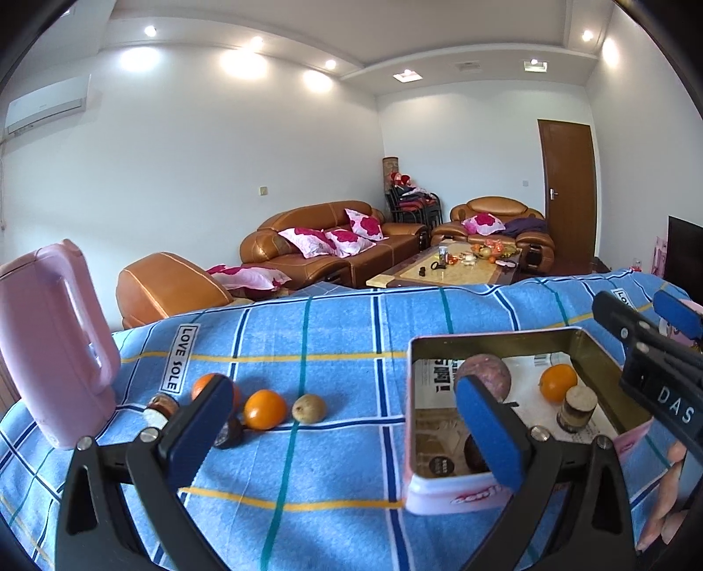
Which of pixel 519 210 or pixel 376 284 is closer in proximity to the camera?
pixel 376 284

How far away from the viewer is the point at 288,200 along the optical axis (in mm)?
2680

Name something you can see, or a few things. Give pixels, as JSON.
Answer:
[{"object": "pink jug", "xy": [48, 343]}]

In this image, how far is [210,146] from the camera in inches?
74.10

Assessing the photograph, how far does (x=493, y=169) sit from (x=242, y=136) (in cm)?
333.5

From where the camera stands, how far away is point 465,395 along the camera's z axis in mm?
99

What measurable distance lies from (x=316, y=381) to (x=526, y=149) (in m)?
4.251

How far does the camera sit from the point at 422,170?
3.765 m

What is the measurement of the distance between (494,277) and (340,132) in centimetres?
293.4

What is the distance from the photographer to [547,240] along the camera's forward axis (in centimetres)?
228.1

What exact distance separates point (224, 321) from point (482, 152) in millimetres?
4199

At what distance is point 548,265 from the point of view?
2.293 m

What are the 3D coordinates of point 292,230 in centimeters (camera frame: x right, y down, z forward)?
(-44.0, -60.5, 223.9)

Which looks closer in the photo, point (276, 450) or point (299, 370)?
point (276, 450)

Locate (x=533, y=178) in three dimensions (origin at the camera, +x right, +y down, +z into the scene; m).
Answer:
(2.704, -1.743, 2.823)

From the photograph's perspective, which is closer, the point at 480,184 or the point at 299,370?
the point at 299,370

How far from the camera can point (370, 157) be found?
12.088ft

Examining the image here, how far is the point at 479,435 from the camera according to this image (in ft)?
0.265
